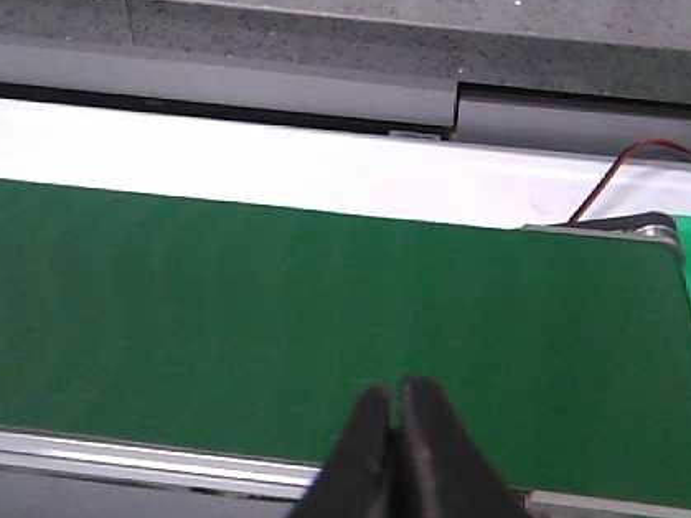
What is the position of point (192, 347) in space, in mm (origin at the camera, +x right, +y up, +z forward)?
(-63, -36, 341)

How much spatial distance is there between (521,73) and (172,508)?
13.69 inches

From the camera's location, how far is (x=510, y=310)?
0.357 meters

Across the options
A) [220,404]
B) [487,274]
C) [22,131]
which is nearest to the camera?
[220,404]

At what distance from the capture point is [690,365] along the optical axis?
1.088 feet

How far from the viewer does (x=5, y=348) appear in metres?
0.340

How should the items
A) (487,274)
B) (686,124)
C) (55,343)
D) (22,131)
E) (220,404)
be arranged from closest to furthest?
(220,404) < (55,343) < (487,274) < (686,124) < (22,131)

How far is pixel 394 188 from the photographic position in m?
0.536

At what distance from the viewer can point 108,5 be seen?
21.49 inches

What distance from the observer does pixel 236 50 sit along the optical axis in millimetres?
550

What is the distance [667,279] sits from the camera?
371 millimetres

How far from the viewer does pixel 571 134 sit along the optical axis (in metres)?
0.566

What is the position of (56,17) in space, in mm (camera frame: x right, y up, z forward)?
(-194, 164, 558)

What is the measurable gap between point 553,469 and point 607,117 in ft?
1.082

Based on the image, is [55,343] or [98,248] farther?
[98,248]

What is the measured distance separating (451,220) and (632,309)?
0.567 feet

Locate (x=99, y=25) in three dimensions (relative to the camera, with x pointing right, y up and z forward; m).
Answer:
(-0.166, 0.158, 0.556)

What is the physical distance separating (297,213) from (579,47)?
0.228m

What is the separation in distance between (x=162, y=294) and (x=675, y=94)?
13.86 inches

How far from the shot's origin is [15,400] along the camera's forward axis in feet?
1.051

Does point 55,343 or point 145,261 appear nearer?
point 55,343

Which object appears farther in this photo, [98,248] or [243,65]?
[243,65]

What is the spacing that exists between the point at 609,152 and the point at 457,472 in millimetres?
524
